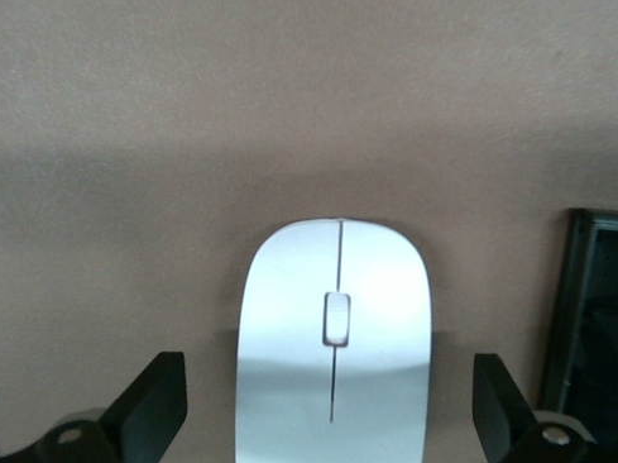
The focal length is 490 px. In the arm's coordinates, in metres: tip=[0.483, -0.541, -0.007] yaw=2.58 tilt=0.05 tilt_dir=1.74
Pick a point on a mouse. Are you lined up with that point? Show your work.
Mouse: at (333, 368)
Spot straight below the gripper: (329, 381)
Offset right in the image ≈ 0.002 m
Offset up in the image ≈ 0.018 m
Image right, in the arm's axes = (cos(yaw), sin(yaw)) = (cos(2.58), sin(2.58)) = (-0.846, 0.533)
Image up, in the arm's axes = (-sin(yaw), cos(yaw)) = (-0.533, -0.846)
Move = offset right * image right + offset up * image up = 0.002 * (-0.846, 0.533) + 0.018 * (-0.533, -0.846) = (-0.011, -0.014) m
Goal = tip + move = (0.483, -0.541) + (-0.011, -0.014) = (0.472, -0.555) m
Length of the move = sqrt((-0.011)^2 + (-0.014)^2) = 0.018 m
Lined up (within 0.02 m)? 0.018 < 0.02, so yes
